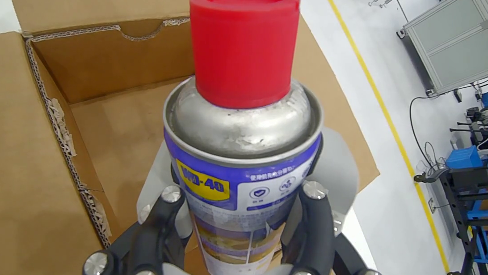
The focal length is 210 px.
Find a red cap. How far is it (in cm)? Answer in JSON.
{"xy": [244, 32], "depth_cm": 5.9}
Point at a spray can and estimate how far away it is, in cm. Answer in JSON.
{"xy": [242, 128], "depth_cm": 7.2}
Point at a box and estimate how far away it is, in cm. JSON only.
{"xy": [35, 207], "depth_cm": 15.2}
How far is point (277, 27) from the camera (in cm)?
6.0
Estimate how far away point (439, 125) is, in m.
2.499
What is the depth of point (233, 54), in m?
0.063
